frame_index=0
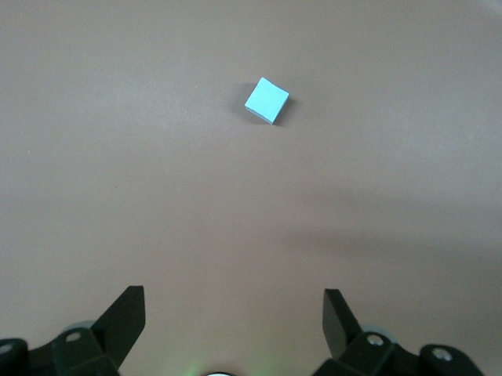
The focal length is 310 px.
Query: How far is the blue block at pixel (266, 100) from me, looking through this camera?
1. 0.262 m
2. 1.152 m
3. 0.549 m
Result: 3
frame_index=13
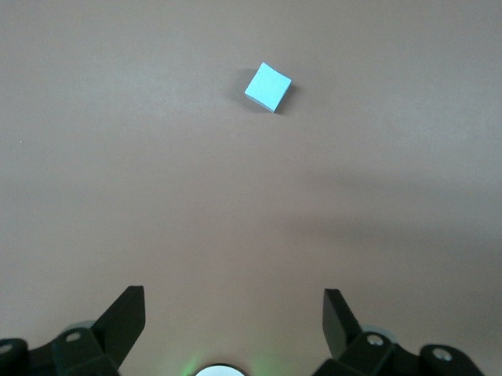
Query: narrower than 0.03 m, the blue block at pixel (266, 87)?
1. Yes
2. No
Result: 2
